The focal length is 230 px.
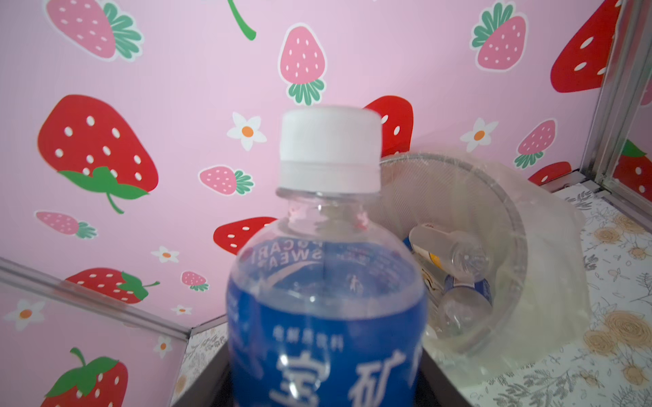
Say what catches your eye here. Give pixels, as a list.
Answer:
- blue-label bottle (328,309)

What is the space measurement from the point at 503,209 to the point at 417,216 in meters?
0.163

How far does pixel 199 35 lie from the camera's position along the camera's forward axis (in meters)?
0.297

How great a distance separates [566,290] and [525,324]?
39 millimetres

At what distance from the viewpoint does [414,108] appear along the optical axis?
0.379 meters

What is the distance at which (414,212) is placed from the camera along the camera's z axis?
0.379 m

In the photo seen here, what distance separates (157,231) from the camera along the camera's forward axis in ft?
1.684

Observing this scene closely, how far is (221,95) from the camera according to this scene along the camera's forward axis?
345 millimetres

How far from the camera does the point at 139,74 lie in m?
0.320

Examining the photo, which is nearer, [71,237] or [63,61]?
[63,61]

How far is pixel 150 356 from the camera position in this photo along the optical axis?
699mm

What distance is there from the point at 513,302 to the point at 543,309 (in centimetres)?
1.6

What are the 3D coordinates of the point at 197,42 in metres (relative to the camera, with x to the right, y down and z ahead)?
(-0.165, -0.194, 0.302)

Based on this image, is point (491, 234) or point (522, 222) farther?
point (491, 234)

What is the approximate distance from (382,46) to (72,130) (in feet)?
1.609

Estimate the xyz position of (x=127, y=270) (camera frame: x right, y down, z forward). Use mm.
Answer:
(-501, 173, 585)

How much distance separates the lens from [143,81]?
32.5 cm

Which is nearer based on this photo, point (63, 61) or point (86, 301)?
point (63, 61)
